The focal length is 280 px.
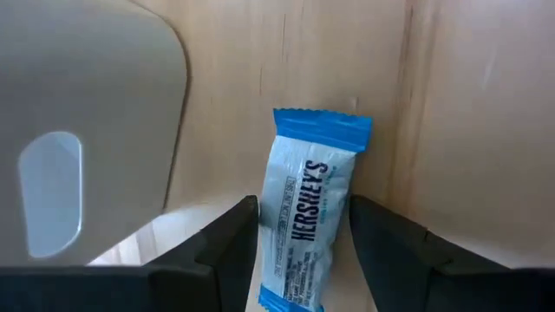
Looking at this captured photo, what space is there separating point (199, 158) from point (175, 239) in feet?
0.209

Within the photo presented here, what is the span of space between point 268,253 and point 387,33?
0.090 meters

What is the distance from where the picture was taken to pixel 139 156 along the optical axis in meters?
0.129

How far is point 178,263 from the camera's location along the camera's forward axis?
2.31 inches

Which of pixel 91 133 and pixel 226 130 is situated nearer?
pixel 91 133

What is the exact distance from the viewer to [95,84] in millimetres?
96

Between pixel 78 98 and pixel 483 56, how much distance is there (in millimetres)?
124

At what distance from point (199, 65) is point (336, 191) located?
0.277 ft

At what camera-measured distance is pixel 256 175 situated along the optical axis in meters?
0.129

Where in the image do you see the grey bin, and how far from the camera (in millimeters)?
[87,121], 98 millimeters

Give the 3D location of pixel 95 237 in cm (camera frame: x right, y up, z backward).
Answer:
(-8.8, -3.8, -13.3)

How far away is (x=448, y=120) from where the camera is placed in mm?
86

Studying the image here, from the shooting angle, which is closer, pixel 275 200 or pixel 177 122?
pixel 275 200

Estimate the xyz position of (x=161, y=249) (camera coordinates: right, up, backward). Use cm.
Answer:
(-7.9, -6.0, -18.6)

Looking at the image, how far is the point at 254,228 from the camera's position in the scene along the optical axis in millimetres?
93

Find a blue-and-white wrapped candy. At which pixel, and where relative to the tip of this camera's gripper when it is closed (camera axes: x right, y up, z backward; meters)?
(305, 216), offset (-0.001, -0.001, 0.010)

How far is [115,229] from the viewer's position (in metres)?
0.143

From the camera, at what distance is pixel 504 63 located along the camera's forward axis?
0.076m

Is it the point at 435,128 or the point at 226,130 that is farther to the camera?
the point at 226,130
